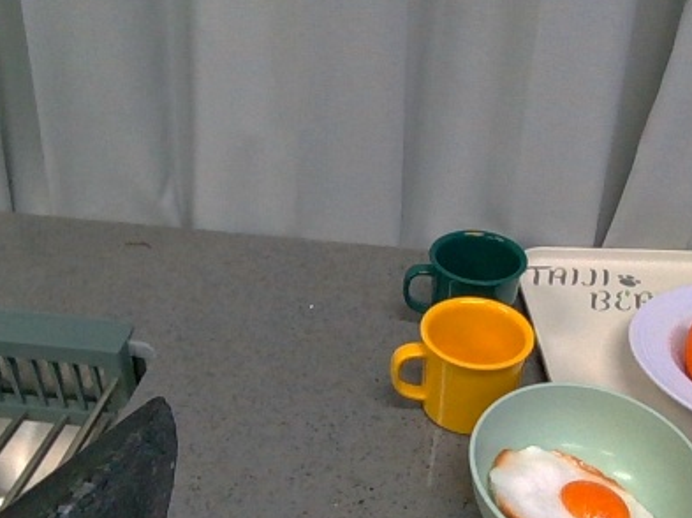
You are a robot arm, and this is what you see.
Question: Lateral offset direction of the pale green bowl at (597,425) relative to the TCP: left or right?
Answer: With respect to the fingers, the pale green bowl at (597,425) is located on the right.

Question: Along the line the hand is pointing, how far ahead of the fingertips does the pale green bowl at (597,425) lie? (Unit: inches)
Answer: The approach-axis offset between the TCP and the pale green bowl at (597,425) is 10.4in.

